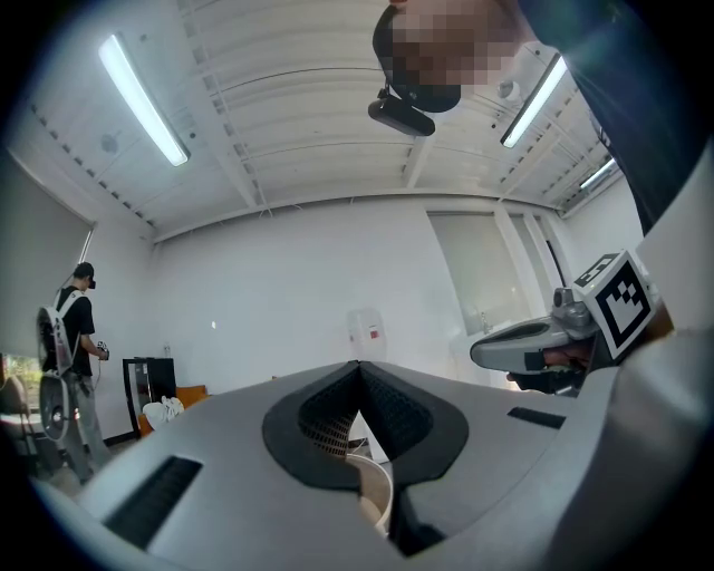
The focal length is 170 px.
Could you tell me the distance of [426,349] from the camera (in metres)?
1.672

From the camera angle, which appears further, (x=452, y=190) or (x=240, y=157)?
(x=452, y=190)

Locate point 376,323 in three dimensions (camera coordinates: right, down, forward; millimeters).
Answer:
(186, 375, 1488)

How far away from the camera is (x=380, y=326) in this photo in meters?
1.551

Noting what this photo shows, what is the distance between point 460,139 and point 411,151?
2.190 ft

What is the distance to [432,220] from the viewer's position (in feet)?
7.807

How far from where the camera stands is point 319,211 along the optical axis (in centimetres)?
208.4

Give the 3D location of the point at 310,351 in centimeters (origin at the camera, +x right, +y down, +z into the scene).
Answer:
(-45.7, 70.4, 160.4)

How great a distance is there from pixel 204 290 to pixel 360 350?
201.9 centimetres

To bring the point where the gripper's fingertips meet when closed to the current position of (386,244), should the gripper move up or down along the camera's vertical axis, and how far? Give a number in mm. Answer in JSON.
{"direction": "up", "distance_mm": 513}

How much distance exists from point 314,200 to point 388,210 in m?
0.994

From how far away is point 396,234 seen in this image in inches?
80.56

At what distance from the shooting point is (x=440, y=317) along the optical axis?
1781mm

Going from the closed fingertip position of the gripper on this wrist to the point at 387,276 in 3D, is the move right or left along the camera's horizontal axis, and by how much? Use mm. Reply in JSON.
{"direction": "right", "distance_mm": 352}

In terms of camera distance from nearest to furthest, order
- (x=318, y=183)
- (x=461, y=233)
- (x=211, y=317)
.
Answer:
(x=211, y=317), (x=318, y=183), (x=461, y=233)

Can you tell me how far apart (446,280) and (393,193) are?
133.8cm

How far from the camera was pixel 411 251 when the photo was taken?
1.992 metres

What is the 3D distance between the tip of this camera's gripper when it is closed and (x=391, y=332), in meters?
1.704

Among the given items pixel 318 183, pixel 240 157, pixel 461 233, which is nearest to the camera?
pixel 240 157

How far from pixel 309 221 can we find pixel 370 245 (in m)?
0.842

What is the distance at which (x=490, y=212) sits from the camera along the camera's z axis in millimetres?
2566

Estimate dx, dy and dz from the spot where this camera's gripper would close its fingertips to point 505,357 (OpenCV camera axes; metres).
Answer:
(0.142, 0.022, 0.017)

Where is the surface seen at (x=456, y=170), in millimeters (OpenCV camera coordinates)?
(1483, -1658, 1987)

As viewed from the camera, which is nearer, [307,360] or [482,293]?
[307,360]

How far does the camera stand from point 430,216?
2395mm

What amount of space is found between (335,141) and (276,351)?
2.298 meters

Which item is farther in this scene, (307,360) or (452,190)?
(452,190)
